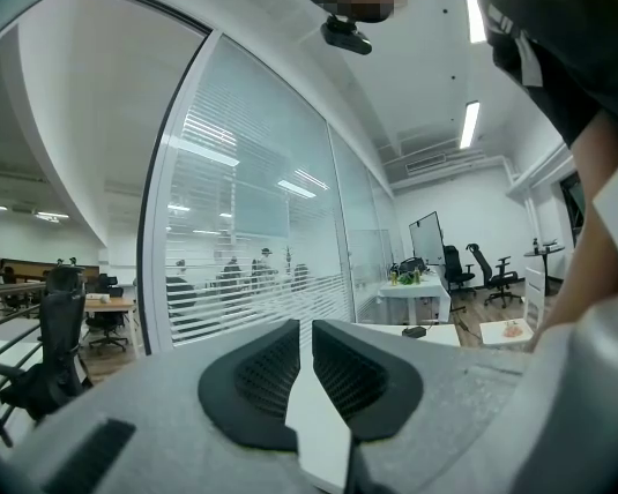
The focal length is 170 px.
How much distance separates the camera from the surface at 345,301, in millimeters? Number only.

1170

Give me the depth of the surface at 155,163. Report lengths in millimeters. Number only.

355

Need to know the nearer one: the surface at 357,122 or the surface at 358,287.

surface at 358,287

Estimate how far from the lens the surface at 385,263 is. Report lengths in millimeters. Number only.

2114

Along the viewing direction, how far away is the surface at 226,191, in millimeters? Number only.

569

distance camera the surface at 221,92
Report lengths in millimeters. Number only.

532

